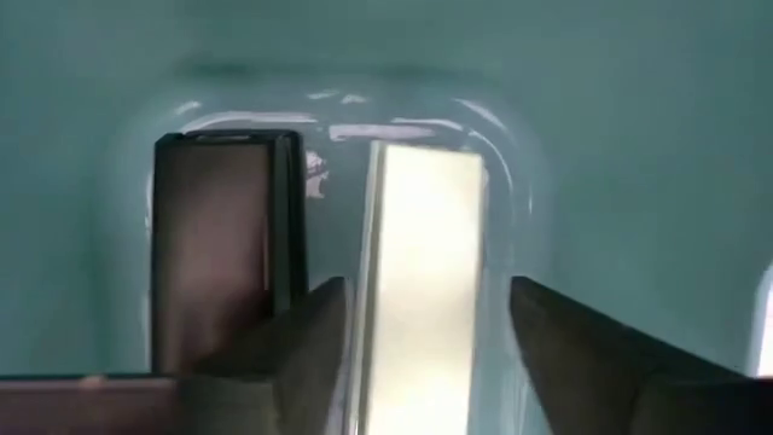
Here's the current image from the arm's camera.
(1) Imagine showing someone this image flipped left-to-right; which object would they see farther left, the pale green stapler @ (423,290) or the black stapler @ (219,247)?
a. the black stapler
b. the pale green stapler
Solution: b
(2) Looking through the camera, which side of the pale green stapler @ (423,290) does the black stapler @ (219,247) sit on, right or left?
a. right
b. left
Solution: b
